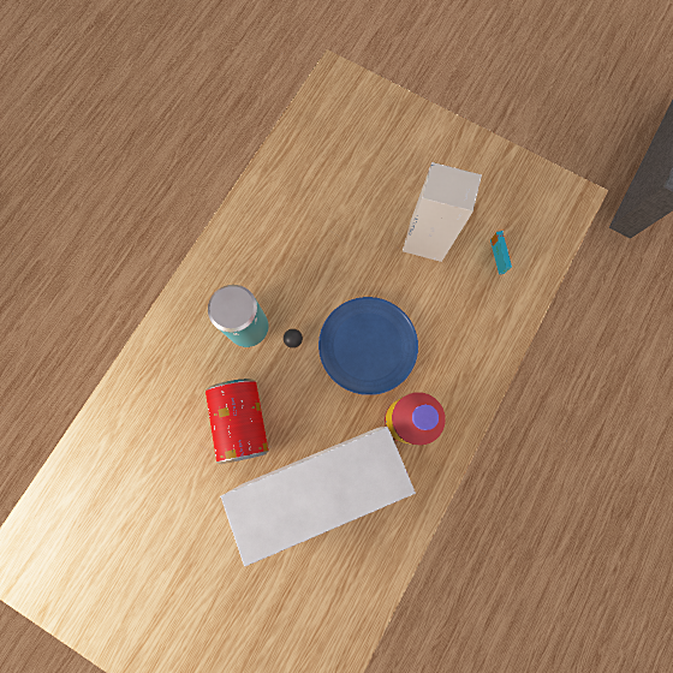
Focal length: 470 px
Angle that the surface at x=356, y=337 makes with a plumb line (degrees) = 90
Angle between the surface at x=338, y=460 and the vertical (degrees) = 90
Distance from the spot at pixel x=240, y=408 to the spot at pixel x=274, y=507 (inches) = 5.9
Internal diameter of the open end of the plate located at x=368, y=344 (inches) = 6.0
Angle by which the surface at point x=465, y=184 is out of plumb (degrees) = 90
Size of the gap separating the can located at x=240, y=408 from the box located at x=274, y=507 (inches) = 1.0
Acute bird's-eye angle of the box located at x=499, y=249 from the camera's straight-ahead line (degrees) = 11
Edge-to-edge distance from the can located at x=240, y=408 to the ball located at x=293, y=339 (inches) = 2.9
